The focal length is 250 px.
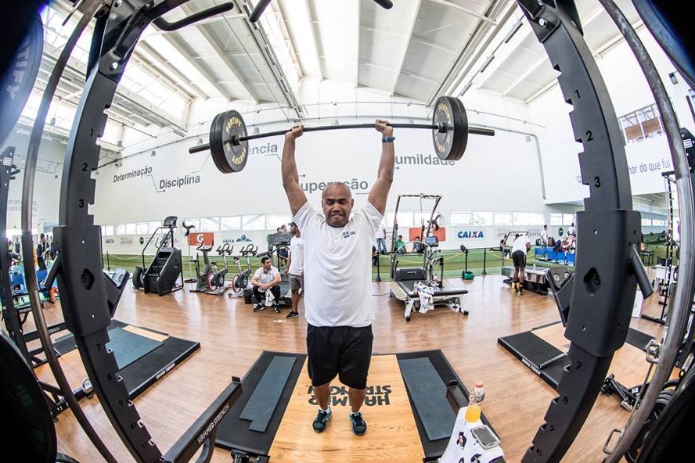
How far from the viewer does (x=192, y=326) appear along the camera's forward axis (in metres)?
3.90

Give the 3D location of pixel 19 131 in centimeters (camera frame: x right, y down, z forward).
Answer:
(-1151, -350, 896)

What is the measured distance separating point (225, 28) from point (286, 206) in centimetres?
589

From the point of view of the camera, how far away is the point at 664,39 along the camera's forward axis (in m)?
0.62

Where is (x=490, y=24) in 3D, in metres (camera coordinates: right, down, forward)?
(3.34, -4.83, 5.90)

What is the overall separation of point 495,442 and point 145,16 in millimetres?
2366

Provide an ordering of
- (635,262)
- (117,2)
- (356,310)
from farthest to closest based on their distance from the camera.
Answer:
(356,310) → (117,2) → (635,262)

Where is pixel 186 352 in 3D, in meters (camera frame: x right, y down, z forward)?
(-1.88, 1.41, 2.96)

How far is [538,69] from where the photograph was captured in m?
9.41

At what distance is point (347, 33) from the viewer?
7456mm

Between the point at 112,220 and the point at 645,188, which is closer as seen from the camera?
the point at 645,188

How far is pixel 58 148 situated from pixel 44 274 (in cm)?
1243

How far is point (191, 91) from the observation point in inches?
441

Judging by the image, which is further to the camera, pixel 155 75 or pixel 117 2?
pixel 155 75

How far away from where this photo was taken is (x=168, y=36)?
743 cm

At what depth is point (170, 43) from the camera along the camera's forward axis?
7.65 metres

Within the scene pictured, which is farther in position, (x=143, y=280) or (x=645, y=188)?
(x=645, y=188)

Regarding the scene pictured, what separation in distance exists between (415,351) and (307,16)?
867 cm

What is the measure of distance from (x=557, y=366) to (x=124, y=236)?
1850 cm

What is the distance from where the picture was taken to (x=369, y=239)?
1751 mm

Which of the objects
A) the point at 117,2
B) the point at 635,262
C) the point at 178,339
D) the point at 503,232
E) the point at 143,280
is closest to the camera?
the point at 635,262

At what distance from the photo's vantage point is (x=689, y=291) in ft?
2.36

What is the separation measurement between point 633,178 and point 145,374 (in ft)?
41.2
